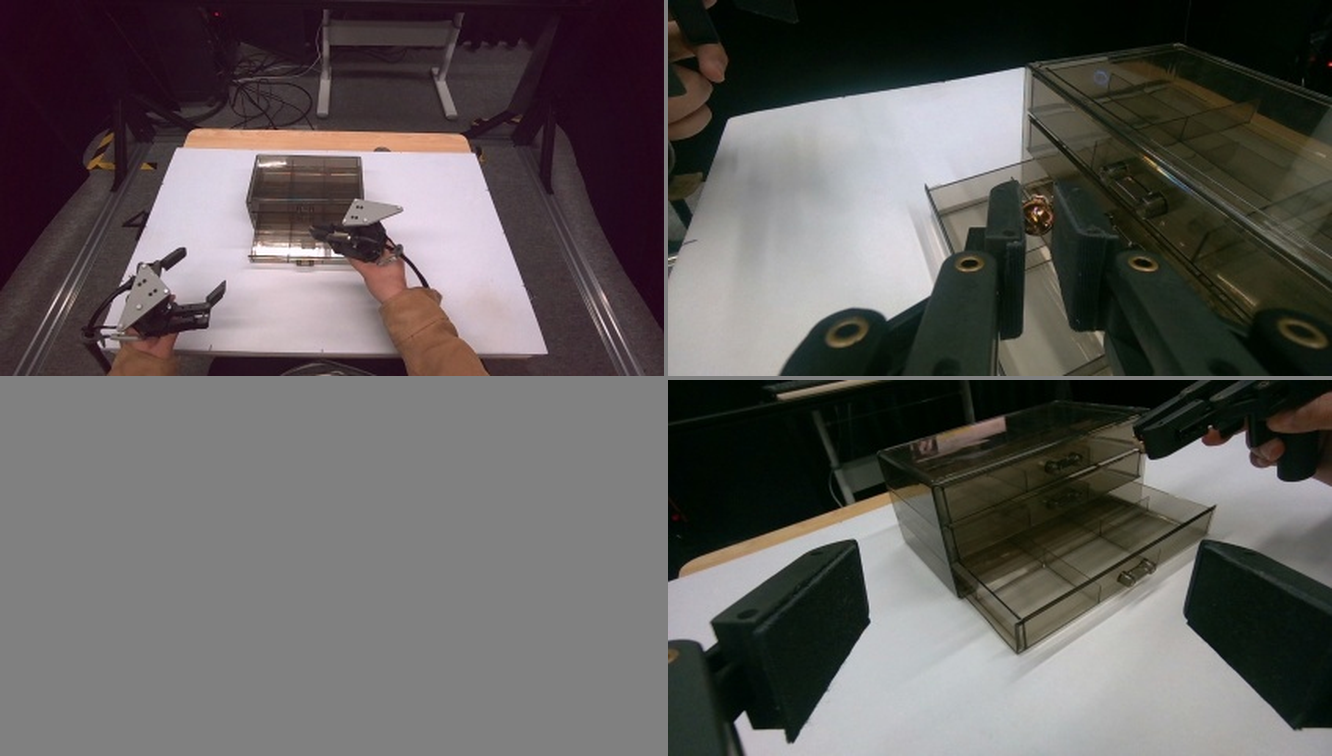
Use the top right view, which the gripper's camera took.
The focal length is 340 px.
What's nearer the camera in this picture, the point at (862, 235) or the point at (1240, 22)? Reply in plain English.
The point at (862, 235) is closer to the camera.
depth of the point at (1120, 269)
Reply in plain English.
It's 6.7 centimeters away.
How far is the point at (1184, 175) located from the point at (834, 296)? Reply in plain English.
Around 20.7 centimeters.
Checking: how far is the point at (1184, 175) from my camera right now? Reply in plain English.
It's roughly 13.5 centimeters from the lens.
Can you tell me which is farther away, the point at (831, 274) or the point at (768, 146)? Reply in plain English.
I think the point at (768, 146).
